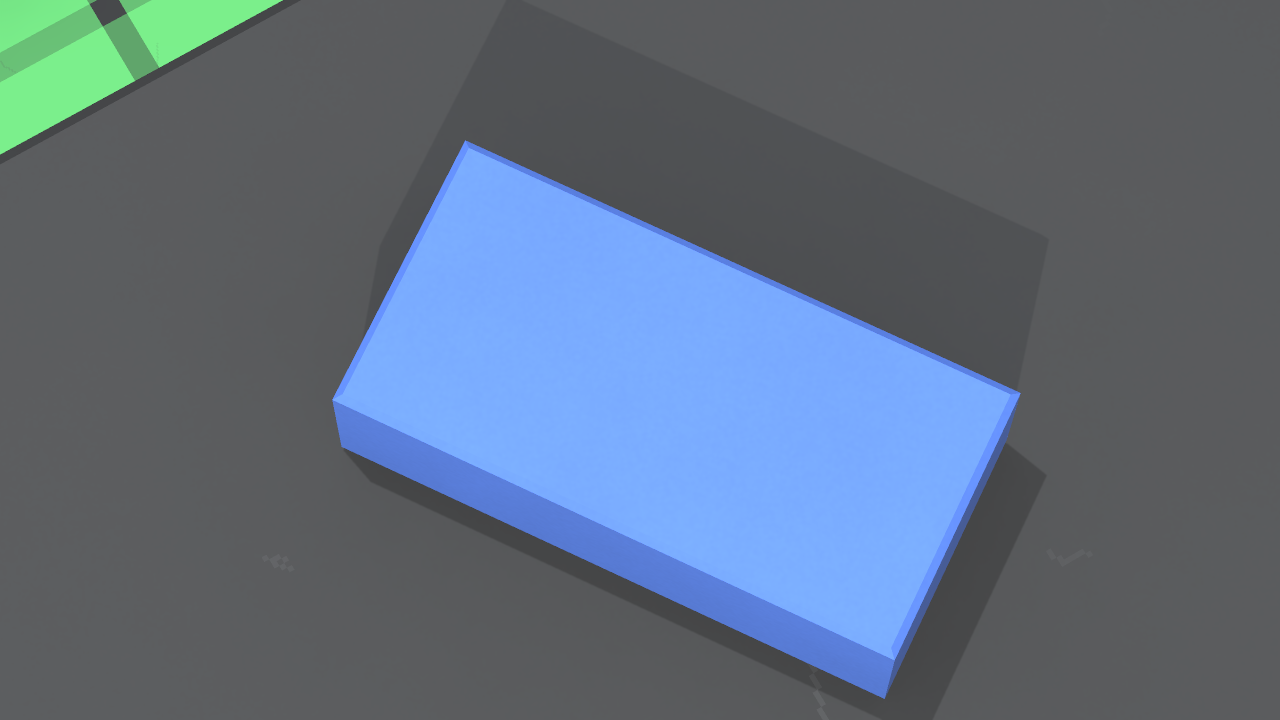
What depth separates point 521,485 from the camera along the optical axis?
0.631 metres

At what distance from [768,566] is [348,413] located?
59 mm

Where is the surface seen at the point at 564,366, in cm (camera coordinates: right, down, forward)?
(-1.0, 0.1, 63.5)

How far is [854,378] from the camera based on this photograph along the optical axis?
2.083 feet

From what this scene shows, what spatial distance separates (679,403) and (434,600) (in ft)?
0.151

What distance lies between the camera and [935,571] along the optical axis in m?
0.629

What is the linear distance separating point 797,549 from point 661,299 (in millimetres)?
38

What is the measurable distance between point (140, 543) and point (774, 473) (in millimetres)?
88

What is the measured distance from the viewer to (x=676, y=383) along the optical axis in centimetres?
63.5

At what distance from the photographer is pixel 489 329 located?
2.088 ft

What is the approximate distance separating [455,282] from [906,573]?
0.231ft

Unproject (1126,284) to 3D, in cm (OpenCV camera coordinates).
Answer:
(6.7, -1.0, 66.5)

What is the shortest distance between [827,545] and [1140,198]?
0.076 m

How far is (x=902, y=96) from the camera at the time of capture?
2.207 ft

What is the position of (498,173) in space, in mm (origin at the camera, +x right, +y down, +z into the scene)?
(-19, -25, 642)

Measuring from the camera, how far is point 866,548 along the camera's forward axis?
0.629 m

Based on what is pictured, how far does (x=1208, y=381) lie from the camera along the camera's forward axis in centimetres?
66.2

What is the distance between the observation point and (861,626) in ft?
2.053
